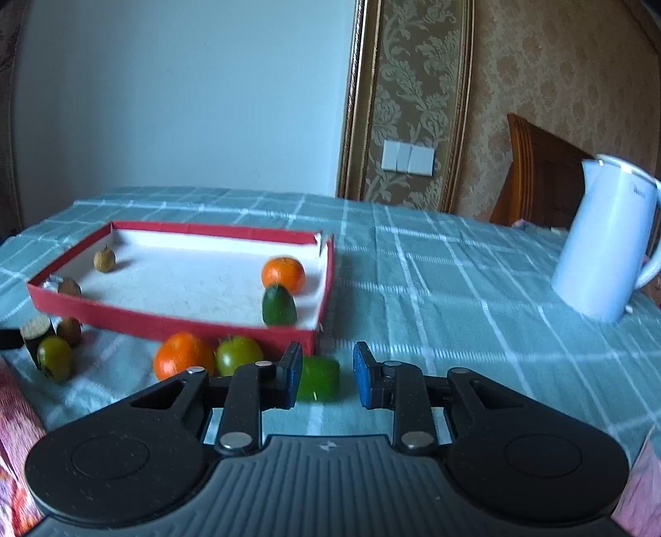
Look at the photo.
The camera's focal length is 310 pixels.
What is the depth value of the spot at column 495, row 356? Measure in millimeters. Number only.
256
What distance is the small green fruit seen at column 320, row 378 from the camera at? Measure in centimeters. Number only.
19.6
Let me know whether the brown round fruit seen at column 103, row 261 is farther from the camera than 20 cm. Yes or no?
yes
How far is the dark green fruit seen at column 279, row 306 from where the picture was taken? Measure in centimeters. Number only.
25.6
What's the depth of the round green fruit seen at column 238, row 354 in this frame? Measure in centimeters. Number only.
19.4
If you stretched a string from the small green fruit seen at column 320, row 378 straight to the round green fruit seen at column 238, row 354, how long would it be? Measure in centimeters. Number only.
5.6
